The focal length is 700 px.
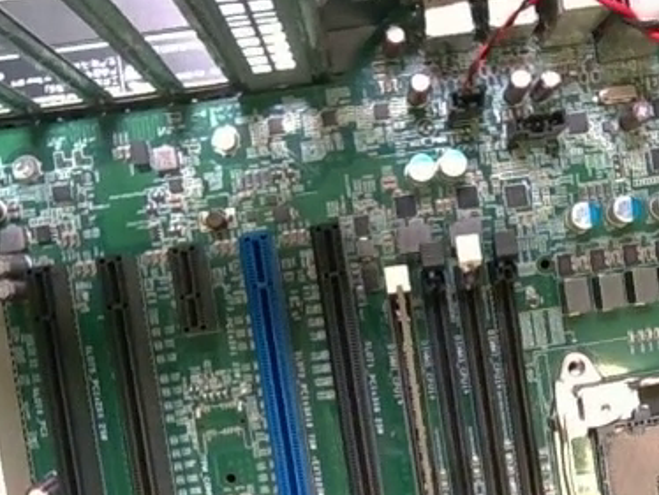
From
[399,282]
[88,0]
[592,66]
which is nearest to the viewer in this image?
[88,0]

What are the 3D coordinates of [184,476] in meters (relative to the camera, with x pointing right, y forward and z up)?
(-0.044, 0.209, -0.069)

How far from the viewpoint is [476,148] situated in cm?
21.1

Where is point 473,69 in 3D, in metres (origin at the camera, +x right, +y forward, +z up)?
(0.038, 0.184, 0.046)

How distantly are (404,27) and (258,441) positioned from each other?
0.13m

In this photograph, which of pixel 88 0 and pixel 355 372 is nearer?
pixel 88 0

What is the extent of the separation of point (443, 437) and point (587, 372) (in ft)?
0.16

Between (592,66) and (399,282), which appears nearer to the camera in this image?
(399,282)

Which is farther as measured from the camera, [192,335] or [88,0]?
[192,335]

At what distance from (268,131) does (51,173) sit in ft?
0.21

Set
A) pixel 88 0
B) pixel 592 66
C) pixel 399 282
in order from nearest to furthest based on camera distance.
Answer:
pixel 88 0 → pixel 399 282 → pixel 592 66

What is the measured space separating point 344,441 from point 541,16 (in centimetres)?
13.5

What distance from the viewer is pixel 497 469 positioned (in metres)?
0.20

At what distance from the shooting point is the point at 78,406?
209mm

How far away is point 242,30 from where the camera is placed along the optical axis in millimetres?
175

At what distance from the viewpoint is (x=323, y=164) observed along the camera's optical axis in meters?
0.21

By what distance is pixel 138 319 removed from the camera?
0.21 metres

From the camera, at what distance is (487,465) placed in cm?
20.0

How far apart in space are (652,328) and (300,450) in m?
0.11

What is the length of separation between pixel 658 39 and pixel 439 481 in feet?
0.46

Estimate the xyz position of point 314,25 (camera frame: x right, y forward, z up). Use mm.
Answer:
(-3, 181, 55)

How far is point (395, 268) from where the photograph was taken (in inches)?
7.43

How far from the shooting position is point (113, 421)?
0.21 meters
